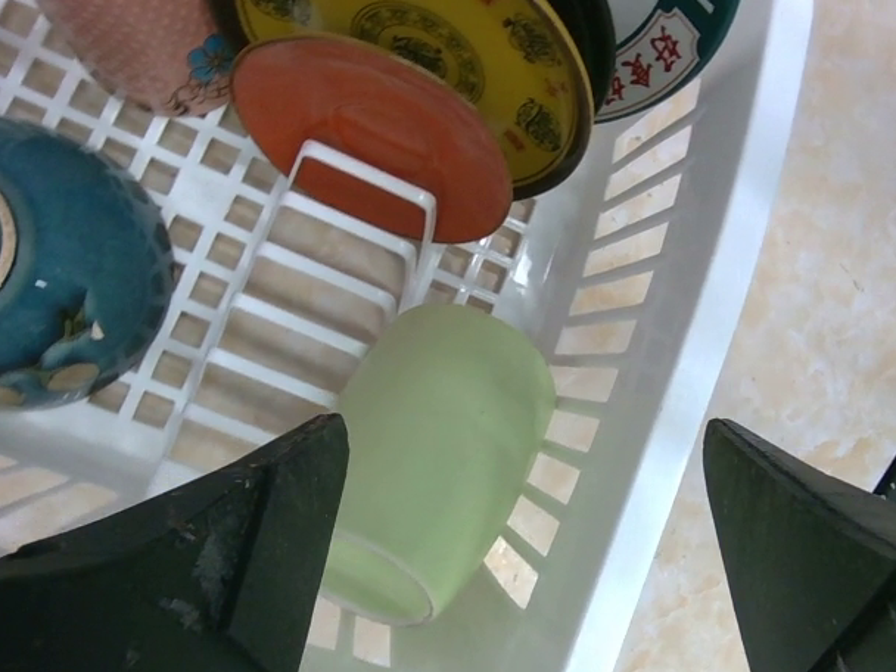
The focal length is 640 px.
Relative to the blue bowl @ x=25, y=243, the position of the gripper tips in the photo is lower.
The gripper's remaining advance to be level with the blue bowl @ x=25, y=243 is 0.089 m.
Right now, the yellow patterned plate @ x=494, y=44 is 0.153 m from the gripper tips.
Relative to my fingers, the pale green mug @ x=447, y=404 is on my left.
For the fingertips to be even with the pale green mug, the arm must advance 0.047 m.
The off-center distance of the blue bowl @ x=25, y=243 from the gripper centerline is 0.173 m to the left.
